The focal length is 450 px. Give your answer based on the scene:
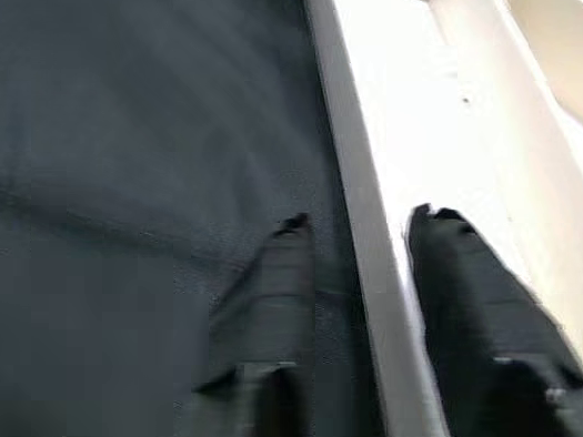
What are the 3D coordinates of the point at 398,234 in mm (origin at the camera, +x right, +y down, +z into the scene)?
(23, 3, 95)

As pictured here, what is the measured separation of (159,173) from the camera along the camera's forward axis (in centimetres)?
12.4

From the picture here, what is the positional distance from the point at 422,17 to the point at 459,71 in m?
0.033

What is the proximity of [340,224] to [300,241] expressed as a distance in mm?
47

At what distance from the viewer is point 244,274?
7.7cm

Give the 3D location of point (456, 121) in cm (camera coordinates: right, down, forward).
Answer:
(5.8, -3.4, 15.4)

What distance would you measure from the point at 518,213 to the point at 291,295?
9.8 cm

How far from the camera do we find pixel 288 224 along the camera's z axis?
0.088m

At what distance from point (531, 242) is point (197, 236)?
98 millimetres

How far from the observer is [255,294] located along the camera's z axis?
0.227 ft

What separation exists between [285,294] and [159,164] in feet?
0.235

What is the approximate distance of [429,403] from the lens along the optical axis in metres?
0.082

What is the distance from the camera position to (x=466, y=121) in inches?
6.16

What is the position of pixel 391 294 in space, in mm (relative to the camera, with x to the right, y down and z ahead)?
(21, 16, 94)

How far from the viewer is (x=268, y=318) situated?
0.212 ft

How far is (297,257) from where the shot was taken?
76mm

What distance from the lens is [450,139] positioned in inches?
5.83
